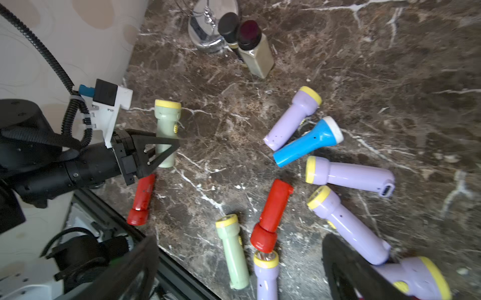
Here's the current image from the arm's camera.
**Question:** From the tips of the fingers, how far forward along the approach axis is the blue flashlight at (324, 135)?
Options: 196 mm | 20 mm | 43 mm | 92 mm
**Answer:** 196 mm

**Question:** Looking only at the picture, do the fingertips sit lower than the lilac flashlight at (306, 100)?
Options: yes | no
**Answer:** yes

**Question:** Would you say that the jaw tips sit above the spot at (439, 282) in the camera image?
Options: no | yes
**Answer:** yes

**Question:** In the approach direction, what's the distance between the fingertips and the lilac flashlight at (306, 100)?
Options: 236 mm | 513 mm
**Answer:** 236 mm

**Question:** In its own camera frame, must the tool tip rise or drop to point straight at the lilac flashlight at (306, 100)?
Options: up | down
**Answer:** up

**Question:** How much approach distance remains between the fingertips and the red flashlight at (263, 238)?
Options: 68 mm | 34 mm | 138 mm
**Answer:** 138 mm

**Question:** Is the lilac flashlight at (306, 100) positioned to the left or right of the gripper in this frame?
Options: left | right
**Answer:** right

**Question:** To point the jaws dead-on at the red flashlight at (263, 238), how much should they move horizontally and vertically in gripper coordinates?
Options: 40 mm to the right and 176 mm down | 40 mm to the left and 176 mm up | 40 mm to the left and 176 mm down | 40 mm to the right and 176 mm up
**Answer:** 40 mm to the right and 176 mm down

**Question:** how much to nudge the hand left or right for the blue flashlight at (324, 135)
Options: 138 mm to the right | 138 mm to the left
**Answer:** 138 mm to the right

